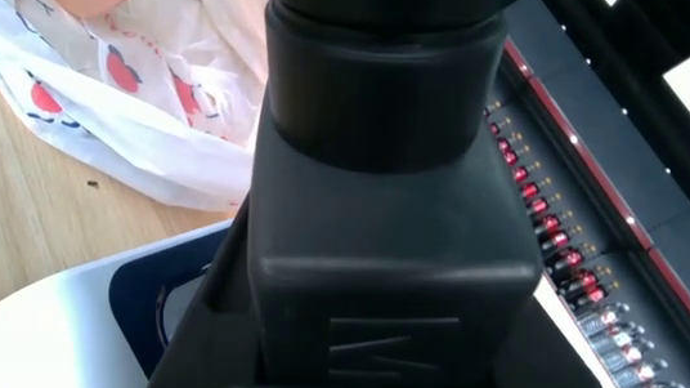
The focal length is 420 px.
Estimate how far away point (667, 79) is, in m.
3.181
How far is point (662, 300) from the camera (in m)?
1.644
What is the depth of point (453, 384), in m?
0.070
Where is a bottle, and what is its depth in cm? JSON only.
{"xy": [636, 375], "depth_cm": 161.8}
